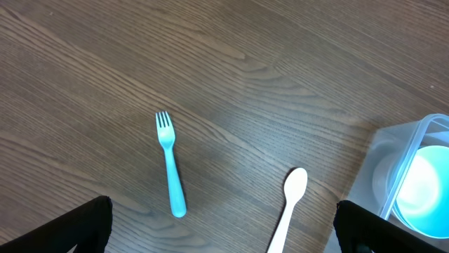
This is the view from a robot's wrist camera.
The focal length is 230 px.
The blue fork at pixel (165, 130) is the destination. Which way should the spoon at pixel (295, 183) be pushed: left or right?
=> left
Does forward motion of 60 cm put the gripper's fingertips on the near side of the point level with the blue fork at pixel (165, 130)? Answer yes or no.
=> no
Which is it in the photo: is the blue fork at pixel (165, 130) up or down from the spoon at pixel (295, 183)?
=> up
